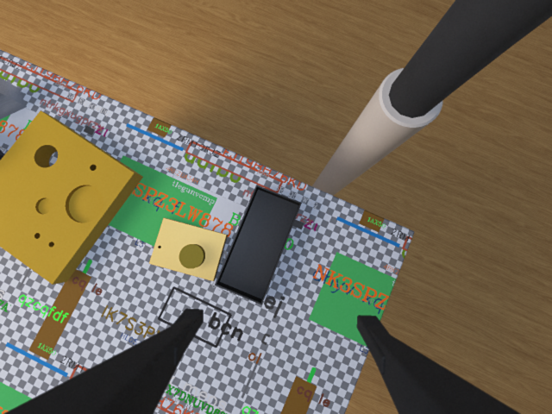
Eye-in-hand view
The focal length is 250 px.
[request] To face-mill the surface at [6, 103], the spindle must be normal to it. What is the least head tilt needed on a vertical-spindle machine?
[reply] 90 deg
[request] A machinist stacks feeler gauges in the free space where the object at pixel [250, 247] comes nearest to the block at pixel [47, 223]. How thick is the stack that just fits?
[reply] 15.8 centimetres
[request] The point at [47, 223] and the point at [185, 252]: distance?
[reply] 18.5 centimetres
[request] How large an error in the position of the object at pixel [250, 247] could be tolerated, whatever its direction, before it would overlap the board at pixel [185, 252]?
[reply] 0.5 centimetres
